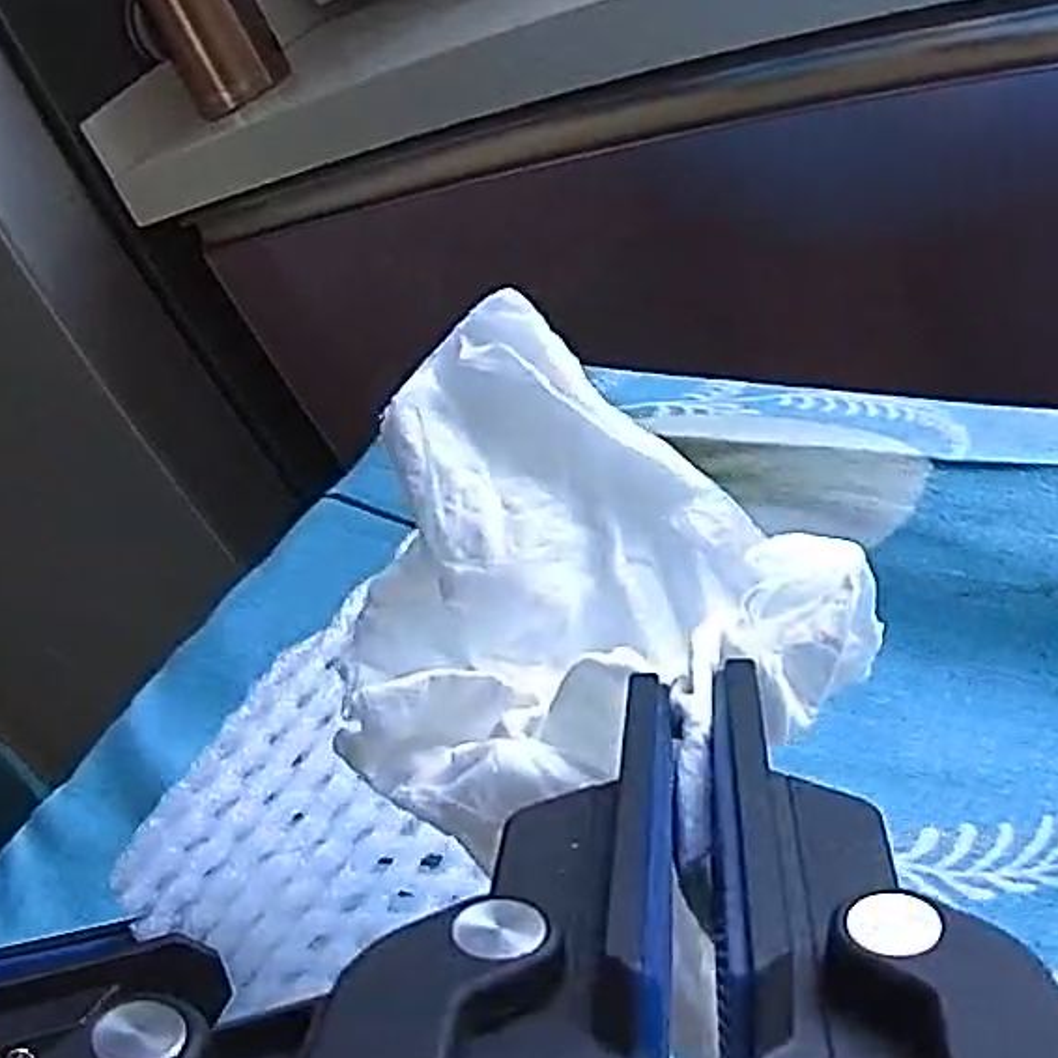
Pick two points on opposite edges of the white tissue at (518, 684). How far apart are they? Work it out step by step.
Physical span ≈ 6.0 cm
Endpoints: (419, 817), (684, 462)
Span in pixels = sqrt((684 - 419)^2 + (817 - 462)^2) = 443 px
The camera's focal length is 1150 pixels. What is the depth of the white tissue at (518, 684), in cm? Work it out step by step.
Depth = focal length * physical span / span in pixels = 1150 * 6.0 / 443 = 15.6 cm
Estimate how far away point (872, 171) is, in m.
0.511
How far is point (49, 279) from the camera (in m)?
0.674
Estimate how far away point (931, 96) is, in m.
0.475
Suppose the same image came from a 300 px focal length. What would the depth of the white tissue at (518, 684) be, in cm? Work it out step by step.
Depth = focal length * physical span / span in pixels = 300 * 6.0 / 443 = 4.1 cm
